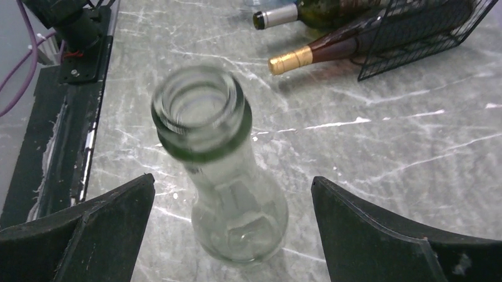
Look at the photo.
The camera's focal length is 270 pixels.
how much to nudge the hand left or right for the wine bottle seen at <346, 43>
I need it in meters. Leave out the unit. Use signs: + is left. Answer: -0.164
Along the gripper's forward direction, how far do the fingertips have left to the wine bottle seen at <346, 43> in meters? Leave out the unit. Answer: 0.306
Based on this wrist cam shot, is the black cap seen at <257, 15> left of where the TCP is now? Answer: no
Is the black cap seen at <257, 15> still farther away than 0.8 metres along the line the tool tip is pointing? Answer: no
